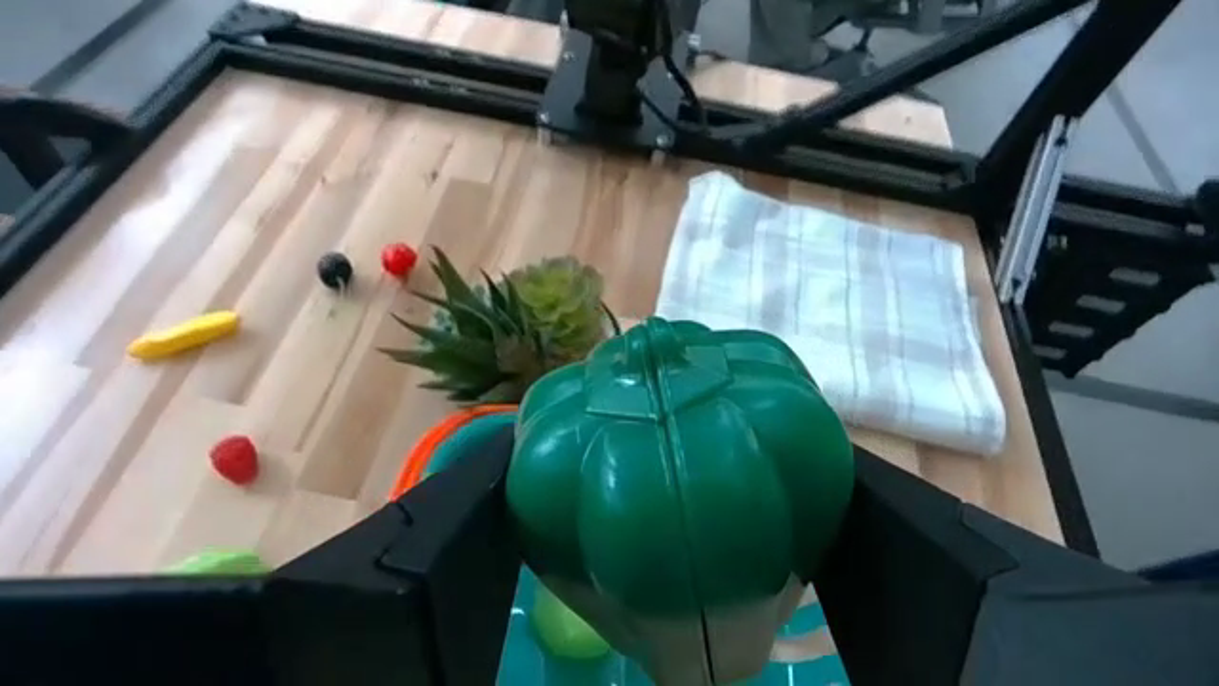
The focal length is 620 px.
Question: need width of the green round vegetable
I need it in centimeters.
Answer: Around 4.7cm.

Question: Work out how far the green round vegetable is from the camera's viewpoint. I need it in centimeters.
Answer: Around 7.1cm.

